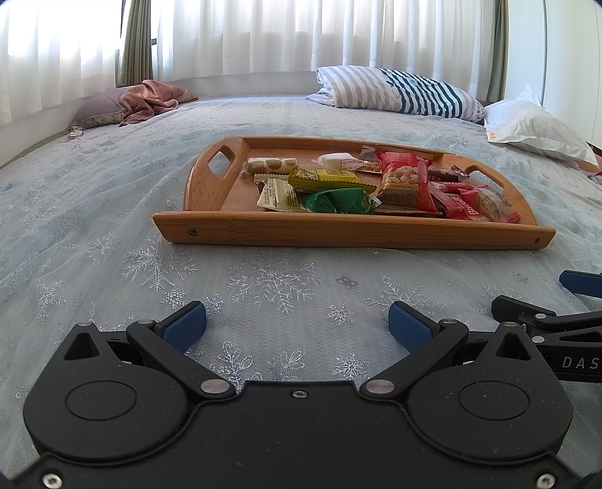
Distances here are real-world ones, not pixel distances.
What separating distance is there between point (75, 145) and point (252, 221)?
0.783 m

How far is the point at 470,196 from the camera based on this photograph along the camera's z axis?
26.0 centimetres

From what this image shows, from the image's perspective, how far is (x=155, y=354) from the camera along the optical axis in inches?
2.72

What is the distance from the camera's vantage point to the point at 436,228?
0.197 m

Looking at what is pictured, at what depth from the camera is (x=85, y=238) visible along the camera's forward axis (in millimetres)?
197

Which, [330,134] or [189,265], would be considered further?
[330,134]

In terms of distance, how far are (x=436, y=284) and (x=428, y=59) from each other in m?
1.798

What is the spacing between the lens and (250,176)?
30.3 centimetres

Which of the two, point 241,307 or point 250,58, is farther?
point 250,58

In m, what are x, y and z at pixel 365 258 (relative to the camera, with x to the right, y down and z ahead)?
(0.047, 0.016, 0.196)

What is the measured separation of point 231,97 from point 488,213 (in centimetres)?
142.4

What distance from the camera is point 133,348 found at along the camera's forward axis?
78 millimetres

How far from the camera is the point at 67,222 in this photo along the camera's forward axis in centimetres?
20.8

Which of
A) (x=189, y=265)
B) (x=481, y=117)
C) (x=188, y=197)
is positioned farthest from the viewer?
(x=481, y=117)

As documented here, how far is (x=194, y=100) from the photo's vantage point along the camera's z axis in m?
1.373

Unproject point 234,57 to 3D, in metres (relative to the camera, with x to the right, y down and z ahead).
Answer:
(-0.374, -1.039, 1.359)

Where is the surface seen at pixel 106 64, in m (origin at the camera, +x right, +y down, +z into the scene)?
(-0.975, -0.872, 0.960)

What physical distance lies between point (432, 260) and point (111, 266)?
240 mm

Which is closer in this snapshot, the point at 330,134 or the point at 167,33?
the point at 330,134

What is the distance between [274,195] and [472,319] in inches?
7.08

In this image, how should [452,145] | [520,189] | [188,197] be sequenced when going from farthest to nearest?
[452,145], [520,189], [188,197]

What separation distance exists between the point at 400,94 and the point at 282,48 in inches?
29.59

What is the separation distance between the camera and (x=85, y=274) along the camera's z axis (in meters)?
0.159
